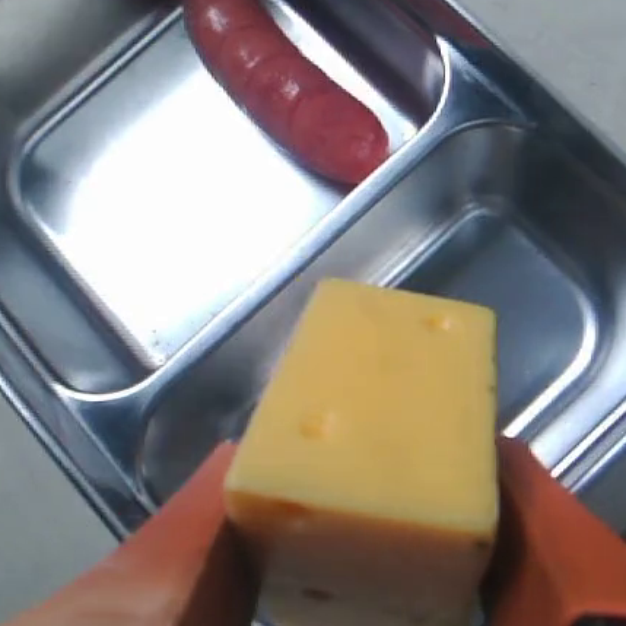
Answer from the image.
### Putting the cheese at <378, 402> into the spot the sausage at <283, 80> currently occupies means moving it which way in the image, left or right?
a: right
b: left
b

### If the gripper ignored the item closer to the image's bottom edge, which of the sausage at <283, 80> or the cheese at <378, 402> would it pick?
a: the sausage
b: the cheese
a

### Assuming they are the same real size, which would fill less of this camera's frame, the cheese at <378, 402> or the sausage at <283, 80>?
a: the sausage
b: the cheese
a

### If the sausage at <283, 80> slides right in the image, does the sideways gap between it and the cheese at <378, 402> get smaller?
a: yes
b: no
a

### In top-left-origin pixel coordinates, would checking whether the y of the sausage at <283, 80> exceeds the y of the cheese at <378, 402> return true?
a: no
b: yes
a

